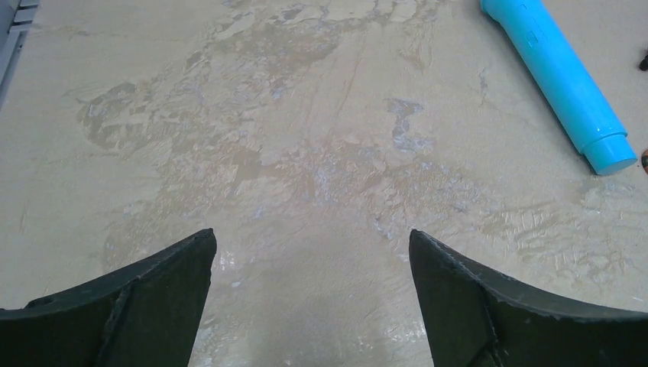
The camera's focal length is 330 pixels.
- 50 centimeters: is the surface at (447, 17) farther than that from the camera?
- No.
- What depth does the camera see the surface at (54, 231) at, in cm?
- Close to 23.7 centimeters.
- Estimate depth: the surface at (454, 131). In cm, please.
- The camera is 27.3 centimeters from the surface at (454, 131).
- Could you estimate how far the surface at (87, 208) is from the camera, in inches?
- 9.7 inches, roughly.
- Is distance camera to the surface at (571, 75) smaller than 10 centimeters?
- No.
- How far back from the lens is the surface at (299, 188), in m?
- I'd estimate 0.251 meters.
